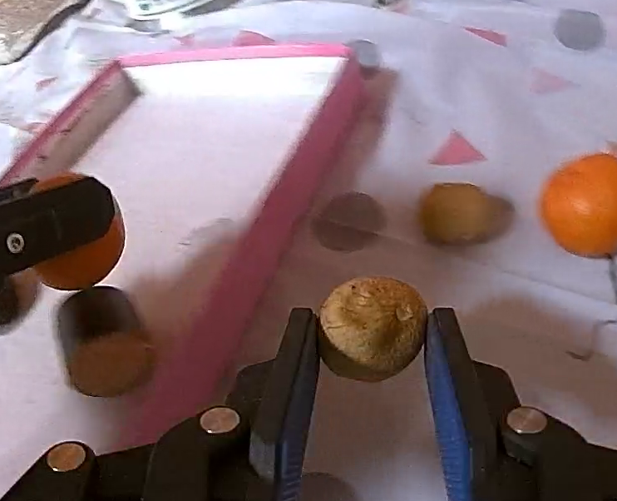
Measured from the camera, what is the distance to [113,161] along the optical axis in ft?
0.953

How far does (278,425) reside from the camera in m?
0.083

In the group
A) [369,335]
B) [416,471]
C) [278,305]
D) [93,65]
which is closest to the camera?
[369,335]

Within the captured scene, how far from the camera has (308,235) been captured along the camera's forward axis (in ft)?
0.706

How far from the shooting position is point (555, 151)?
0.704ft

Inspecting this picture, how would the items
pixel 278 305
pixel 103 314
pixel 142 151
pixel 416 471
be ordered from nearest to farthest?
pixel 416 471
pixel 103 314
pixel 278 305
pixel 142 151

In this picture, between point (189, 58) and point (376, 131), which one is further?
point (189, 58)

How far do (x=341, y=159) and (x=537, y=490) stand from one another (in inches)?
7.61

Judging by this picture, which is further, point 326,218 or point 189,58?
point 189,58

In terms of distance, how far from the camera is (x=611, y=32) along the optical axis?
0.773ft

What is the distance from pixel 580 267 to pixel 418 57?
0.155m

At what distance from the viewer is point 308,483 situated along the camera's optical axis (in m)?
0.151

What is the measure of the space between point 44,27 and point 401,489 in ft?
2.126

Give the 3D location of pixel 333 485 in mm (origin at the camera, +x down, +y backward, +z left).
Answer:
(74, -149, -6)

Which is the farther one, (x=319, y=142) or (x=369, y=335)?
(x=319, y=142)

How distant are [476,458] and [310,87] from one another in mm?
238

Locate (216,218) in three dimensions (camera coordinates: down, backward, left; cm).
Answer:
(-1.4, -23.4, 4.3)

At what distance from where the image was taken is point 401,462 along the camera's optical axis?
0.149 metres

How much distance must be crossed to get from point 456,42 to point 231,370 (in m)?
0.215

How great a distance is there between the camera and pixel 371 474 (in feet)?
0.488

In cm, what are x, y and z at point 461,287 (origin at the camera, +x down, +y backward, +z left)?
(1.4, -18.3, -5.6)

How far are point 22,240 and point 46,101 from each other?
339mm

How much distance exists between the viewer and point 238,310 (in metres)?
0.185
